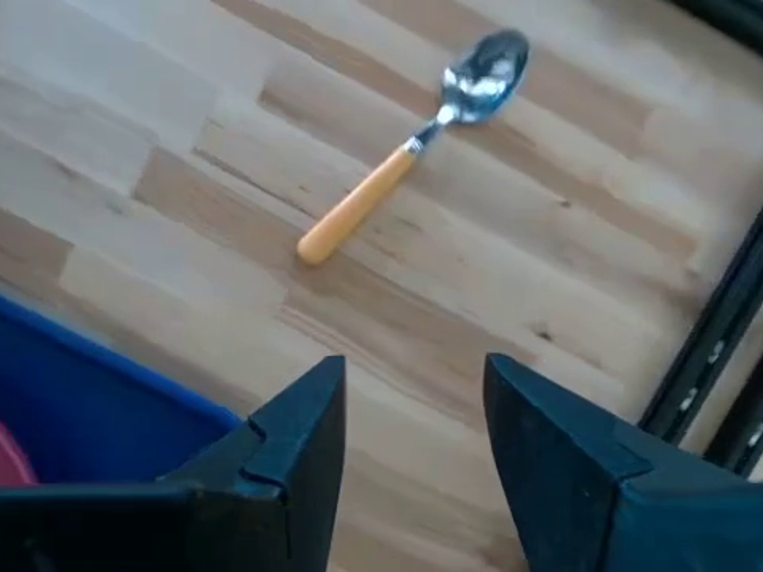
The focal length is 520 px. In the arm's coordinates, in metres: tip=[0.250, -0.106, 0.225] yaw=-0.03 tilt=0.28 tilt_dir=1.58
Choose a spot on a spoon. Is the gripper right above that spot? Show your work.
Spoon: pixel (484, 73)
Spot straight below the gripper: (392, 288)
Error right in the picture ≈ 0.055 m
Error up in the picture ≈ 0.135 m
Picture right, in the arm's axes = (cos(yaw), sin(yaw)) = (cos(-0.03), sin(-0.03)) = (1.000, -0.030)
Picture up, in the arm's axes = (-sin(yaw), cos(yaw)) = (0.030, 1.000)
Move = error right × picture right + error up × picture up = 0.055 × (1.000, -0.030) + 0.135 × (0.030, 1.000) = (0.059, 0.133) m
New position = tip + move = (0.250, -0.106) + (0.059, 0.133) = (0.309, 0.027) m
Distance to move = √(0.059² + 0.133²) = 0.145 m
Lined up (within 0.02 m)? 0.145 ≥ 0.02, so no
